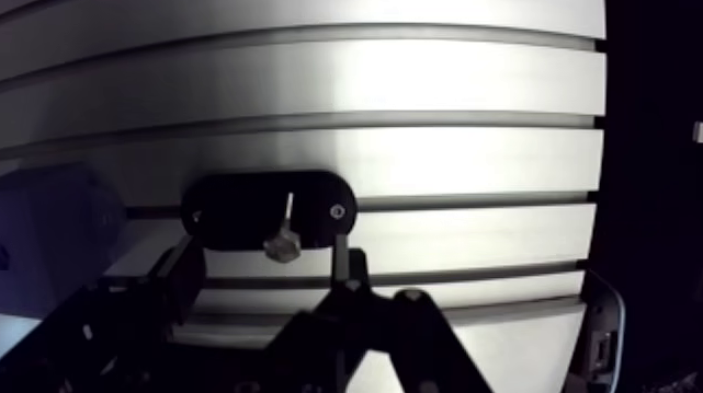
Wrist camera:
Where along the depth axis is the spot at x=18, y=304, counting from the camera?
19 cm.
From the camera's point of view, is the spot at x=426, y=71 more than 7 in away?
Yes.
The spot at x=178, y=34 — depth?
21 cm.
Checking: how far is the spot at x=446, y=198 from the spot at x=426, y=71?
8 cm.
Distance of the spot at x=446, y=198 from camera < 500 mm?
Yes.
